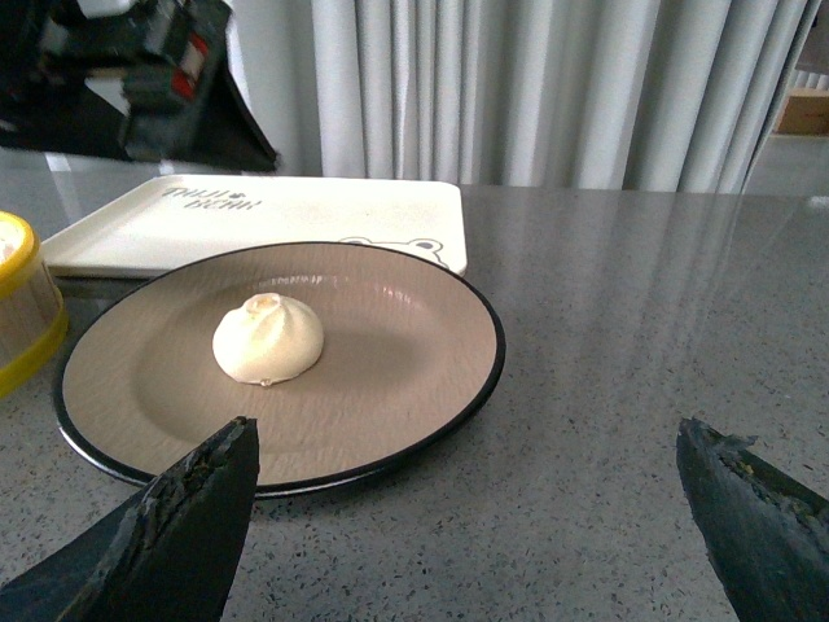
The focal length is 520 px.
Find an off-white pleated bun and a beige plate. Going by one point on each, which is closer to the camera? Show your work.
Off-white pleated bun: at (266, 340), depth ≈ 26.4 cm
Beige plate: at (387, 350), depth ≈ 30.5 cm
Depths: 26.4 < 30.5
Closer: off-white pleated bun
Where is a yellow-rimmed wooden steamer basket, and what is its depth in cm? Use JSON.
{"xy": [20, 297], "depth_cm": 30.9}
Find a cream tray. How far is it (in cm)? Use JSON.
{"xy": [261, 215], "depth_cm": 57.3}
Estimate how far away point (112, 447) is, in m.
0.203
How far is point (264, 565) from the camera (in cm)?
21.0
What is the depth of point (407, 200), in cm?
61.9
